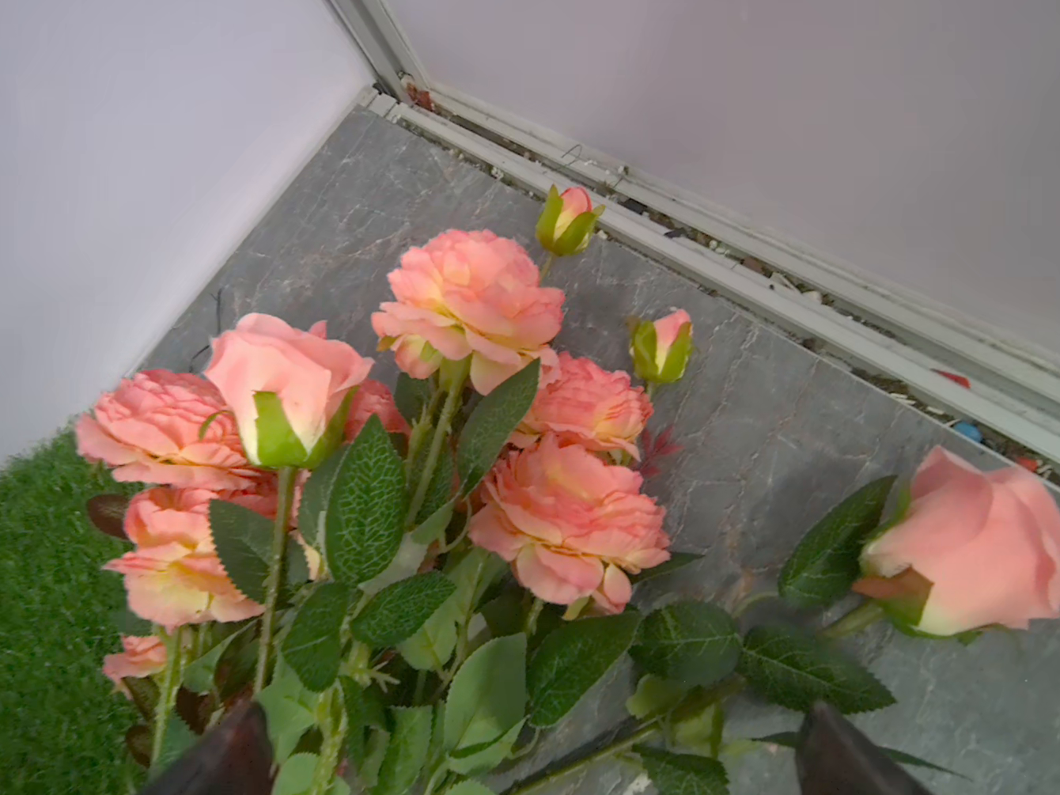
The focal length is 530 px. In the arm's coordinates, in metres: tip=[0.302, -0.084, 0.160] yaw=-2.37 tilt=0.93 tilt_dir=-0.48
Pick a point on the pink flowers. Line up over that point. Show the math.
Pink flowers: pixel (471, 301)
Going straight down, the gripper lands at: (660, 710)
Error right in the image ≈ -0.038 m
Error up in the image ≈ 0.126 m
Image right, in the arm's axes = (cos(yaw), sin(yaw)) = (cos(-2.37), sin(-2.37)) = (-0.717, -0.697)
Image up, in the arm's axes = (-sin(yaw), cos(yaw)) = (0.697, -0.717)
Move = error right * image right + error up * image up = -0.038 * (-0.717, -0.697) + 0.126 * (0.697, -0.717) = (0.115, -0.064) m
Goal = tip + move = (0.302, -0.084) + (0.115, -0.064) = (0.417, -0.148) m
Length of the move = sqrt(0.115^2 + (-0.064)^2) = 0.132 m
Already lined up (within 0.02 m)? 0.132 >= 0.02, so no
